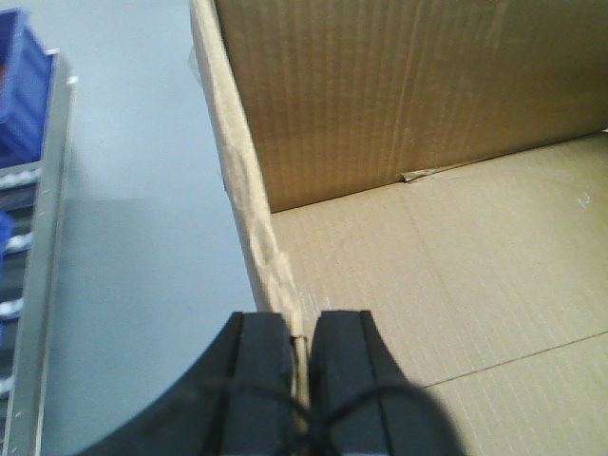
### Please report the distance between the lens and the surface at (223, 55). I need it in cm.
The camera is 15.0 centimetres from the surface at (223, 55).

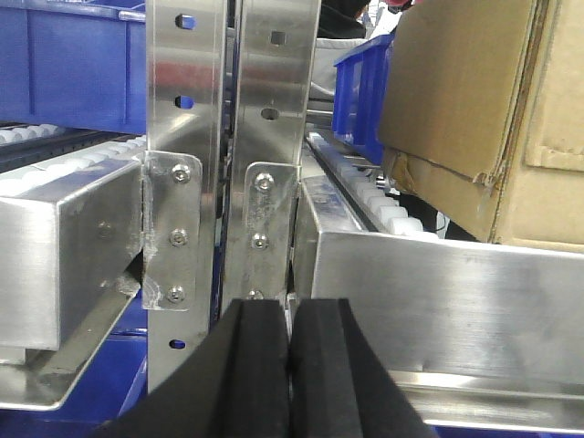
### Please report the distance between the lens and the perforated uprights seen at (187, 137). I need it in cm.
The camera is 31.1 centimetres from the perforated uprights seen at (187, 137).

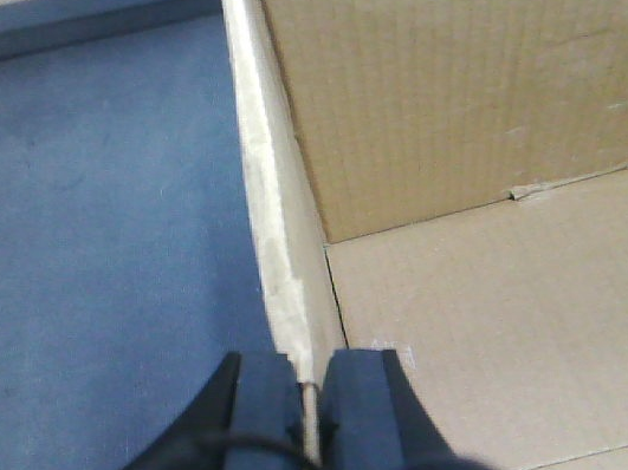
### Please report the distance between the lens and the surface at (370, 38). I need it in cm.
The camera is 24.4 centimetres from the surface at (370, 38).

